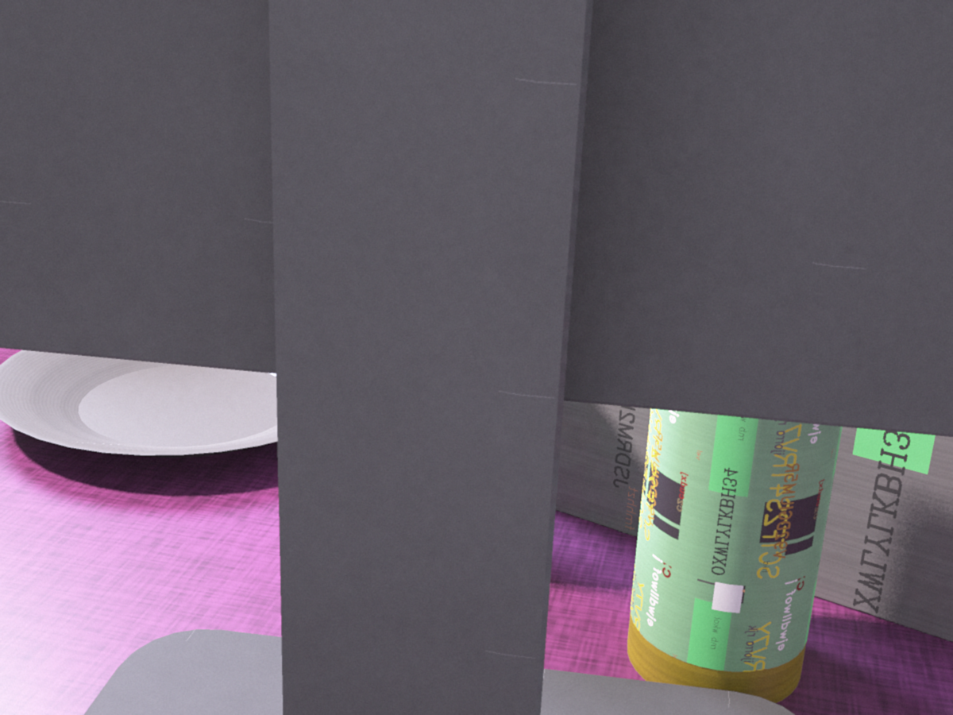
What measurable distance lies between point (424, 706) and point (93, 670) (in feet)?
0.581

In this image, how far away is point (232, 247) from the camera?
0.816 ft

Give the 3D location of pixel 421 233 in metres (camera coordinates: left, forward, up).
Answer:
(0.010, 0.214, 0.023)

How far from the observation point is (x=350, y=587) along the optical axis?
0.243 metres

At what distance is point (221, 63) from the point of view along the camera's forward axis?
23.5 centimetres

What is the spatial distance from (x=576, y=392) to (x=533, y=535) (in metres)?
0.034

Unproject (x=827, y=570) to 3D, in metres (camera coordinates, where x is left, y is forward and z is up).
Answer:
(-0.131, 0.437, -0.079)

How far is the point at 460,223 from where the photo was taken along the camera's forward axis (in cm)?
21.2

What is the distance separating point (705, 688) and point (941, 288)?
18.5 cm

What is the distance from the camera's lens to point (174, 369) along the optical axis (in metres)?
0.621

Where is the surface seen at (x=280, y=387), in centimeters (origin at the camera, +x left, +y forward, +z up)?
(3.8, 22.9, -0.6)

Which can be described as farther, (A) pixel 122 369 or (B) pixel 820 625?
(A) pixel 122 369

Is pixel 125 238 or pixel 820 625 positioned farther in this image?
pixel 820 625

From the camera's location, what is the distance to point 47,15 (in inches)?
9.33

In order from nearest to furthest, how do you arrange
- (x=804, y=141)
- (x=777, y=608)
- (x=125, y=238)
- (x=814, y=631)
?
1. (x=804, y=141)
2. (x=125, y=238)
3. (x=777, y=608)
4. (x=814, y=631)

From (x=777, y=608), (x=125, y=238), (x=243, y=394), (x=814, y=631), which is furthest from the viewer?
(x=243, y=394)

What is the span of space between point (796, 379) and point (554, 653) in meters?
0.192

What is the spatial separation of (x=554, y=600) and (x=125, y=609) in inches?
6.09

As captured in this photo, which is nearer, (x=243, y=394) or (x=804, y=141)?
(x=804, y=141)

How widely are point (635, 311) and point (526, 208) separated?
4.3 centimetres

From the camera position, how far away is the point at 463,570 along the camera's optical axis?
9.35 inches

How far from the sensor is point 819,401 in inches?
9.53

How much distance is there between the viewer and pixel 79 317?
0.852ft
